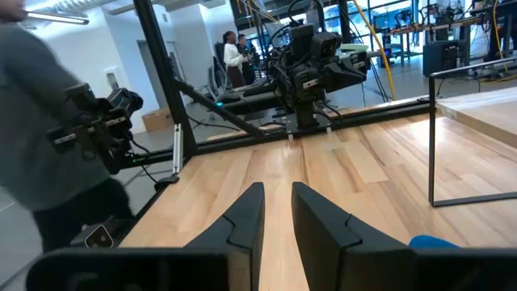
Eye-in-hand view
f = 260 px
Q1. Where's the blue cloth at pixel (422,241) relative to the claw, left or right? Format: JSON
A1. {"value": "right"}

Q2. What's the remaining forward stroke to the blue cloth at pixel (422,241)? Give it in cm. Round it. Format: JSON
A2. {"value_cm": 14}

